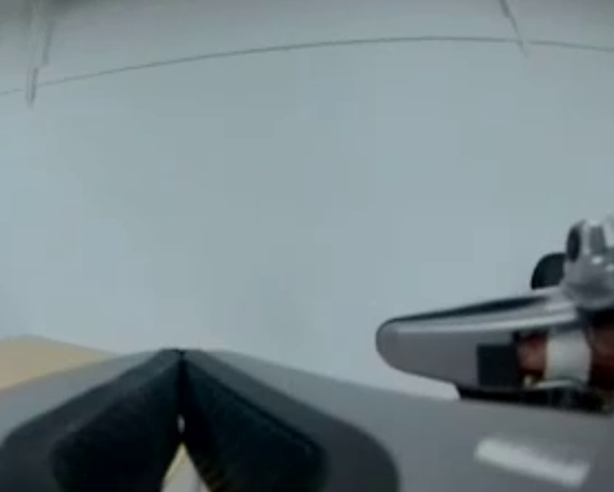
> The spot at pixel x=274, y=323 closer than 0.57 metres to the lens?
no
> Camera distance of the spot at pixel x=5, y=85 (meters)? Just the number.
1.22
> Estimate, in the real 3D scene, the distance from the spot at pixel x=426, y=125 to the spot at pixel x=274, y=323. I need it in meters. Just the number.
0.97
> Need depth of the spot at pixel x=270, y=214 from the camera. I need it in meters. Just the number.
1.31
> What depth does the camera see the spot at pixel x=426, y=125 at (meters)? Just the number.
1.38
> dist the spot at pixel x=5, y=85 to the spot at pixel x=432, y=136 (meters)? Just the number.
2.22
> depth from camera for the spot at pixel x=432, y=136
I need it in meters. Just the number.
1.38
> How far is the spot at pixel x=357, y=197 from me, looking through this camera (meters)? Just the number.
1.34
